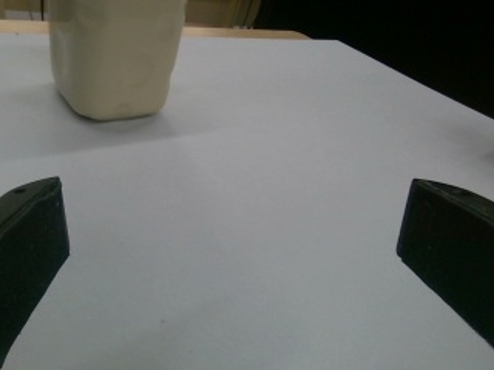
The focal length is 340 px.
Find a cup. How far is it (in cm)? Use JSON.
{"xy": [116, 59], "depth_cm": 22.8}
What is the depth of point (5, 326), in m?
0.07
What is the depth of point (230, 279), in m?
0.18
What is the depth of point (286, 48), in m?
0.55
